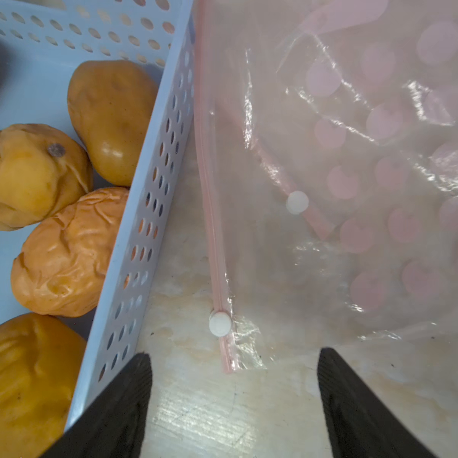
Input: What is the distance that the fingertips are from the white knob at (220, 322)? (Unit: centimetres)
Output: 10
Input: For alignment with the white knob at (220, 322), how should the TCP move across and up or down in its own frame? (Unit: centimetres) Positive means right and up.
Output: (-1, -6)
